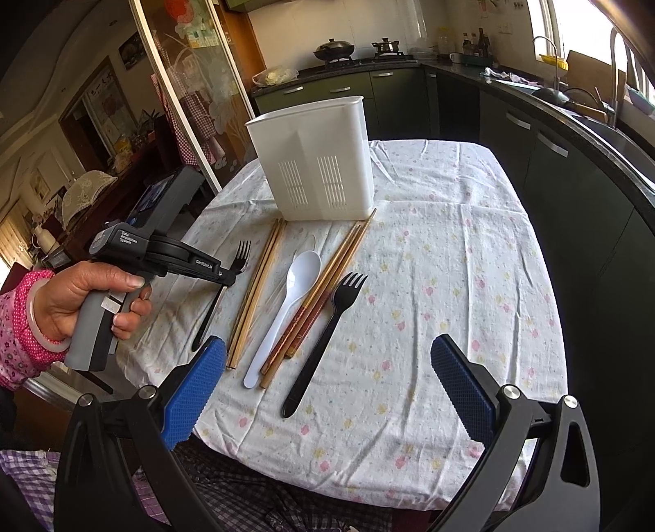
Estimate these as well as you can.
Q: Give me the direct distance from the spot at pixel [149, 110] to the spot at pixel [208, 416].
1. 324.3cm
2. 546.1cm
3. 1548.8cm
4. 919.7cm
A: 1. 324.3cm
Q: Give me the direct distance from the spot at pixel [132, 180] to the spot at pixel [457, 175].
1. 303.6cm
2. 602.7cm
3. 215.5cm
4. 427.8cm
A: 3. 215.5cm
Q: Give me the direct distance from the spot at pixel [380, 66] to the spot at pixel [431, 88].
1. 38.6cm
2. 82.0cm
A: 1. 38.6cm
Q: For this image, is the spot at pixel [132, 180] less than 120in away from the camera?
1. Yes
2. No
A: 1. Yes
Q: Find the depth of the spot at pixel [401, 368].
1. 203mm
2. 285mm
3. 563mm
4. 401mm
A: 1. 203mm
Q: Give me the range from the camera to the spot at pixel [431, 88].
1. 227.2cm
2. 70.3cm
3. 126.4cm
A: 3. 126.4cm
